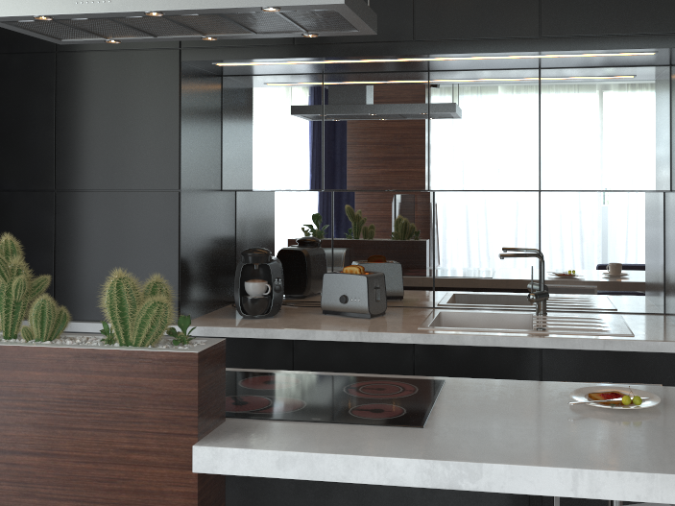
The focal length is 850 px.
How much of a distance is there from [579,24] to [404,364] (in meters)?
1.50

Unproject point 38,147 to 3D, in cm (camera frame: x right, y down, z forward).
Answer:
(-130, -46, 373)

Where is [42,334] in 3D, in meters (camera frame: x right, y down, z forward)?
(-0.72, 0.20, 2.13)

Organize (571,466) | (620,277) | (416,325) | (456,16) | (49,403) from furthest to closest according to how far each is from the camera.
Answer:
1. (620,277)
2. (416,325)
3. (456,16)
4. (49,403)
5. (571,466)

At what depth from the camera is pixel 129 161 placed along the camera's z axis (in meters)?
3.64

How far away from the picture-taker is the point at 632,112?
3599 mm

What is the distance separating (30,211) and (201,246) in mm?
746

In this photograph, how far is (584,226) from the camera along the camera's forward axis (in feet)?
12.7

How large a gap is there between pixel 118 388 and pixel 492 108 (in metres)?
2.29

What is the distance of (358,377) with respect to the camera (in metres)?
2.61

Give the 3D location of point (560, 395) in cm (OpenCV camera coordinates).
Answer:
(62, 40, 239)

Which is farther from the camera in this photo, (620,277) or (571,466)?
(620,277)

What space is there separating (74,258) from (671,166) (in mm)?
2603

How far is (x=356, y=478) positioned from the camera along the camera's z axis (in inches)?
74.5

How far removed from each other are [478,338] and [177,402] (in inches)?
63.3

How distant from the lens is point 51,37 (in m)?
2.62

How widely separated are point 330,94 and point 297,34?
1.40 metres

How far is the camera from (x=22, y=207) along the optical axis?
3.77 metres

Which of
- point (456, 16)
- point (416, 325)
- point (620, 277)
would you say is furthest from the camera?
point (620, 277)

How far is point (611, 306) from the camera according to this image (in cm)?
388

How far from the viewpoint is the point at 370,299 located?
12.3ft

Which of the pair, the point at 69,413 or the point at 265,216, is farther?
the point at 265,216

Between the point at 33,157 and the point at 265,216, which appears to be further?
the point at 265,216
